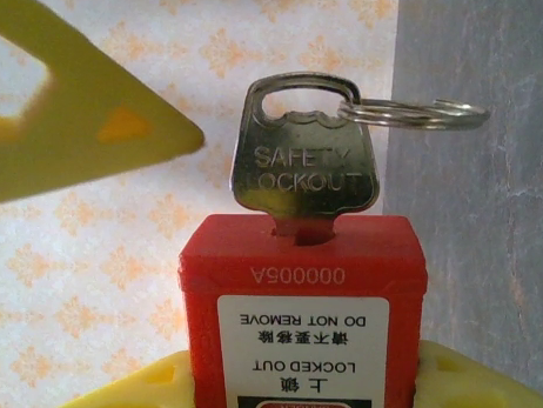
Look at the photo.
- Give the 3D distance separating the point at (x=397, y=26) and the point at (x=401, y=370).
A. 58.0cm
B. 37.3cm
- A
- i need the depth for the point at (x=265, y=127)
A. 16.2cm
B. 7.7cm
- B
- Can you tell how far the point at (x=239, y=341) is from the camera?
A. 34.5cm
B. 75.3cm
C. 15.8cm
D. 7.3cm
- D
